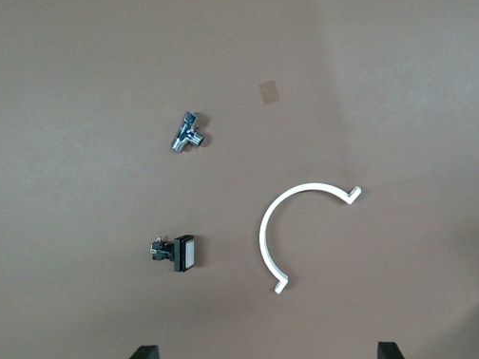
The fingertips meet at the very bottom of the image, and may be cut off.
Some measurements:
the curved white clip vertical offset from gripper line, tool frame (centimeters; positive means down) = -5.0
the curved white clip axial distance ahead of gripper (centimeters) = 37.7
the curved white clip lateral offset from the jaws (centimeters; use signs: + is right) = 9.0
